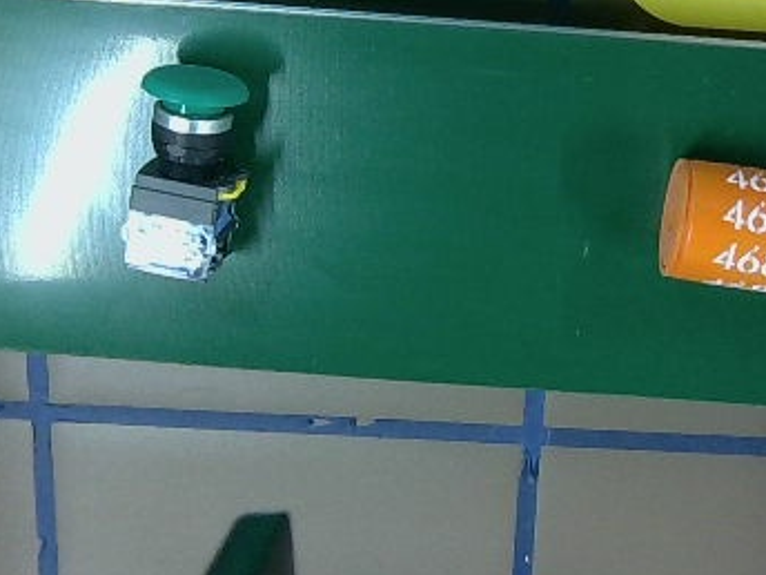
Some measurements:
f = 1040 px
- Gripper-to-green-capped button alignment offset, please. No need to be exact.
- 0.14 meters to the left / 0.06 meters up
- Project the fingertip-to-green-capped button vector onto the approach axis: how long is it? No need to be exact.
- approx. 0.24 meters
